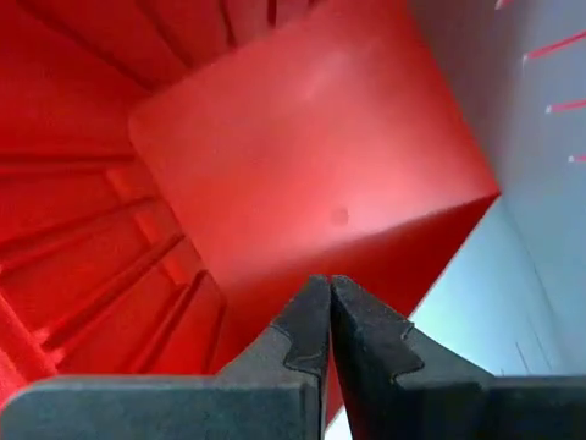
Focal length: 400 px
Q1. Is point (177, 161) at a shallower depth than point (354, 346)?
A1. No.

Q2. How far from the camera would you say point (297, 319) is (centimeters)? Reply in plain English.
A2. Point (297, 319) sits about 7.7 cm away.

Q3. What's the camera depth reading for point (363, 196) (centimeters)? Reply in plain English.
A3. Somewhere near 28.3 cm.

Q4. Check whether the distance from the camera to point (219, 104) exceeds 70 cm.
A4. No.

